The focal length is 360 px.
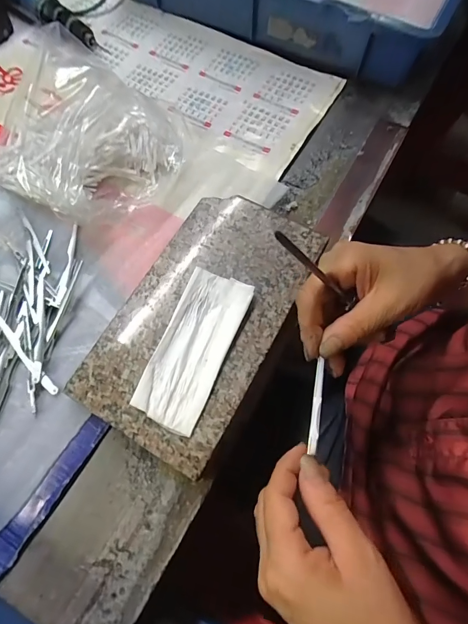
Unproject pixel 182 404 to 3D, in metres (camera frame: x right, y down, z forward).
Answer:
(-0.041, 0.074, 0.287)

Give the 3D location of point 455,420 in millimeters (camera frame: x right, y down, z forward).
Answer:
(162, 80, 270)

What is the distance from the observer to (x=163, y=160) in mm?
398

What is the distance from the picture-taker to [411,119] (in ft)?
1.432

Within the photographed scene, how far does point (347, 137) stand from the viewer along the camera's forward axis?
43.0 cm

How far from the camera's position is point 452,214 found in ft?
3.693

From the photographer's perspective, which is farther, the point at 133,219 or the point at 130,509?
the point at 133,219

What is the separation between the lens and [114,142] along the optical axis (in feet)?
1.287

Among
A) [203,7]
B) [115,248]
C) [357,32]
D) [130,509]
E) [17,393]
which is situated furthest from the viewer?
[203,7]

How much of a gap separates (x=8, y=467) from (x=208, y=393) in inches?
7.14

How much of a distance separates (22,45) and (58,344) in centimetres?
45.6

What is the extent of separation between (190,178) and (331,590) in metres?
0.371

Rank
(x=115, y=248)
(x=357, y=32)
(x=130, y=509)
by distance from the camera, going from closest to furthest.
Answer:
(x=130, y=509) < (x=115, y=248) < (x=357, y=32)

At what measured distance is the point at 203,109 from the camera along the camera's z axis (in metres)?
0.450

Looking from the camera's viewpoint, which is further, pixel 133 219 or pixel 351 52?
pixel 351 52

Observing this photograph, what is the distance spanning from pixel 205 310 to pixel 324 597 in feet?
0.682

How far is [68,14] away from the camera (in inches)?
18.66

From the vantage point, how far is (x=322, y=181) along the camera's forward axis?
1.336 feet

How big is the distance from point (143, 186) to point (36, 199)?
113 millimetres

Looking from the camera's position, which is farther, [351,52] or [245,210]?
[351,52]

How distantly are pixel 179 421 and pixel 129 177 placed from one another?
276 millimetres

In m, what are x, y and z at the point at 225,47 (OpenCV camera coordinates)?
(-0.013, -0.363, 0.495)

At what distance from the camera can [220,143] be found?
1.401ft
